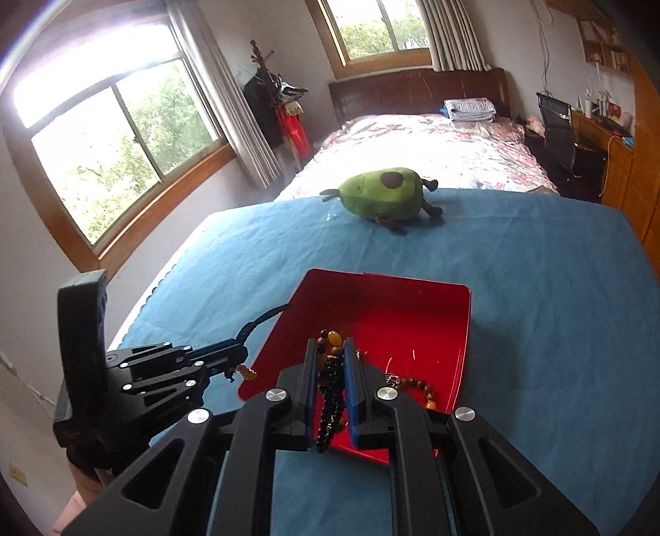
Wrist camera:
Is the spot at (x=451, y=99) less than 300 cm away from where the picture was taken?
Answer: yes
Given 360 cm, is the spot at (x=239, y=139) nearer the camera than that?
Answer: yes
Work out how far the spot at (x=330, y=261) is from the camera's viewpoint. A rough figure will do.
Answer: about 50 cm
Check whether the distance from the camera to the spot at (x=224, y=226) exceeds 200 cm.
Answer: no
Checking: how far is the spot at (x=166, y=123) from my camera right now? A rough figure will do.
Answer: about 128 cm
